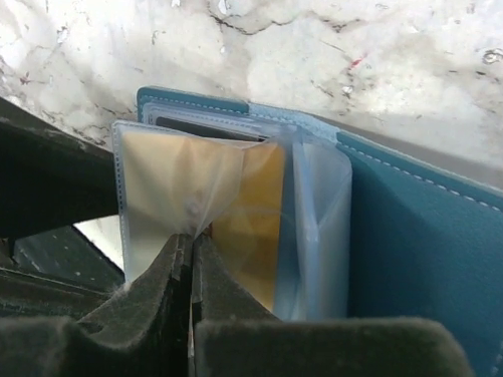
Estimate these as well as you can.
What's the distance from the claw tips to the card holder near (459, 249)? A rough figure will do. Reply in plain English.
My estimate: 8 cm.
